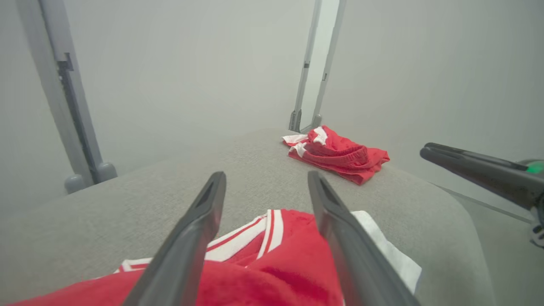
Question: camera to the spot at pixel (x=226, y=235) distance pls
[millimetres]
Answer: approximately 218 mm

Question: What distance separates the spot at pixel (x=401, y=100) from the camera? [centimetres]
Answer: approximately 89 cm

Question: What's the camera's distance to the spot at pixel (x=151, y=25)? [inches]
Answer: approximately 19 in

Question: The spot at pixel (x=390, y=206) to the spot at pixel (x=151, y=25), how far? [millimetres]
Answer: approximately 646 mm

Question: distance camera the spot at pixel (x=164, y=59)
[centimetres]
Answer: approximately 55 cm

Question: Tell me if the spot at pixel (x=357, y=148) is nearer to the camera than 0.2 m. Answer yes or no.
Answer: no

